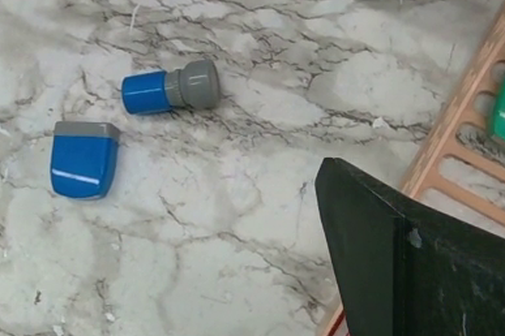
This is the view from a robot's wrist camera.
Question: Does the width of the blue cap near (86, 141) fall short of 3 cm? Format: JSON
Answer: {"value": false}

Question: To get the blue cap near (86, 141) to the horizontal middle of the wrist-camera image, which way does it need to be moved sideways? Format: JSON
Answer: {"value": "right"}

